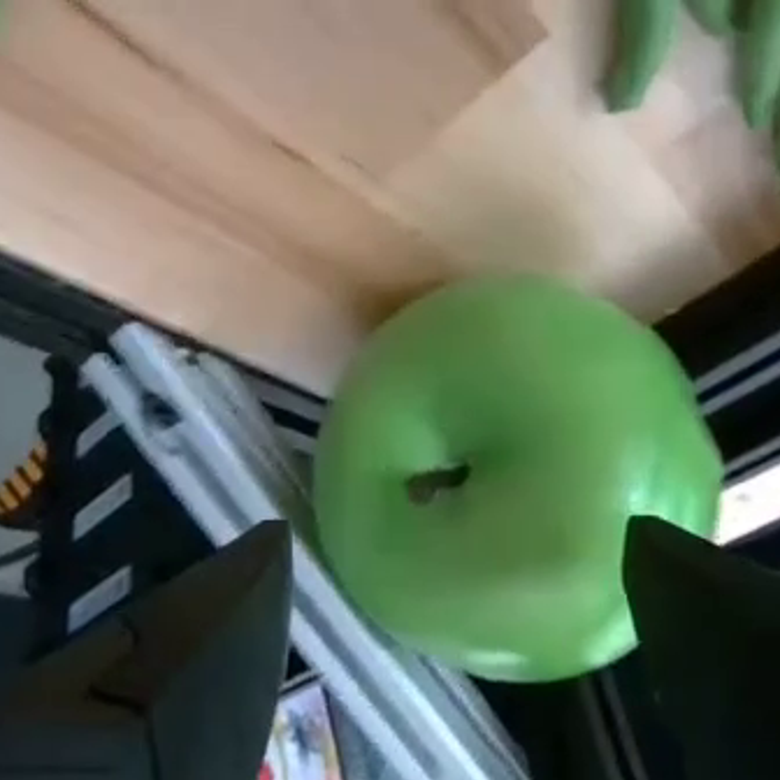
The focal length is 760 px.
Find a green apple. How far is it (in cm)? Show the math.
Position in the image: (516, 432)
Edges: (401, 639), (622, 314)
Apparent size = sqrt((622 - 401)^2 + (639 - 314)^2) = 393 px
Physical size: about 7.5 cm
Distance = focal length * physical size / apparent size = 760 * 7.5 / 393 = 14.5 cm
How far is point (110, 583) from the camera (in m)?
0.305
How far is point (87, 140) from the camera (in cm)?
12.4
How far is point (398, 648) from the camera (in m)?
0.176
